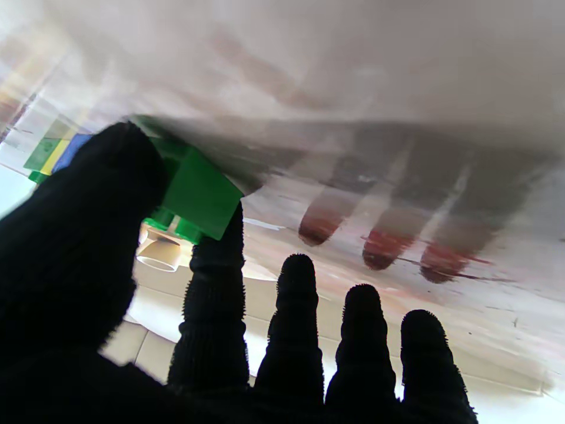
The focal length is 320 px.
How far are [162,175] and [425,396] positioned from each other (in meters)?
0.107

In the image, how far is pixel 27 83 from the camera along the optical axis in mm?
102

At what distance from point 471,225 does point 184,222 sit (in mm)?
78

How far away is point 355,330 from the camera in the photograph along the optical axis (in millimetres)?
130

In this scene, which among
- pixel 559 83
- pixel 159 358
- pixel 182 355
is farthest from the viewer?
pixel 159 358

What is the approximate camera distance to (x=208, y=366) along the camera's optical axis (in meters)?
0.095

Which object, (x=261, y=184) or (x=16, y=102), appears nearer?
(x=261, y=184)

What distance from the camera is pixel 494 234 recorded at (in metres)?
0.077

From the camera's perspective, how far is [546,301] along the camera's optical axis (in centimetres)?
10.8

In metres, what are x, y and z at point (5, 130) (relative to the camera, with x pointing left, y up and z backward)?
(0.173, 0.051, -0.195)

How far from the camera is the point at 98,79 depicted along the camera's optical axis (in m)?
0.079

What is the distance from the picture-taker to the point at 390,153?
63mm

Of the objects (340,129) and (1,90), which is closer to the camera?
(340,129)

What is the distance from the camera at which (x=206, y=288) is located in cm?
11.2

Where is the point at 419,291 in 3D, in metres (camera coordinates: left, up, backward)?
(-0.073, -0.042, -0.173)

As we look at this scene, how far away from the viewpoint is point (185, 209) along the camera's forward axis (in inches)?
3.67

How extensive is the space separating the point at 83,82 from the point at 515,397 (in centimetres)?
47.2

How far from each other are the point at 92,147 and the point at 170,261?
0.606 meters

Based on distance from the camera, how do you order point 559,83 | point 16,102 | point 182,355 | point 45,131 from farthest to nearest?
1. point 45,131
2. point 16,102
3. point 182,355
4. point 559,83

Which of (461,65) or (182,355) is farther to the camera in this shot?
(182,355)

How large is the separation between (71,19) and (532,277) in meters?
0.129

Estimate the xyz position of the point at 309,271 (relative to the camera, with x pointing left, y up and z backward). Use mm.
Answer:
(-12, -27, -147)
